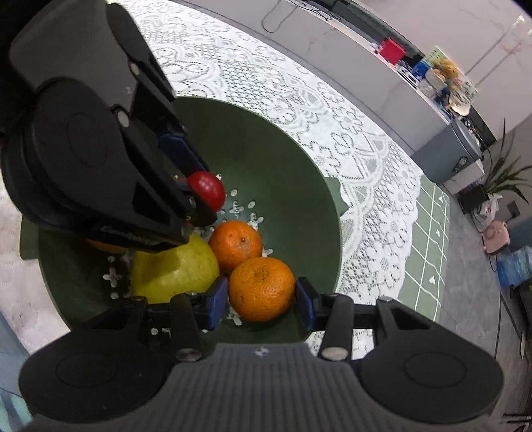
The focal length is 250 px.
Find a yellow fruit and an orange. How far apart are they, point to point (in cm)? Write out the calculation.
Yellow fruit: at (187, 267), depth ≈ 14.5 cm
Orange: at (261, 284), depth ≈ 13.7 cm
Difference across the image ≈ 4.6 cm
Depth difference = 14.5 − 13.7 = 0.8 cm
Total distance = √(difference across the image² + depth difference²) = √(4.6² + 0.8²) = 4.7 cm
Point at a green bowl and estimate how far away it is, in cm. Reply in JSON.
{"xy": [261, 165], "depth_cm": 21.4}
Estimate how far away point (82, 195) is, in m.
0.053
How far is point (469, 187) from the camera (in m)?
1.241
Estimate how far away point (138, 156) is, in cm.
8.8
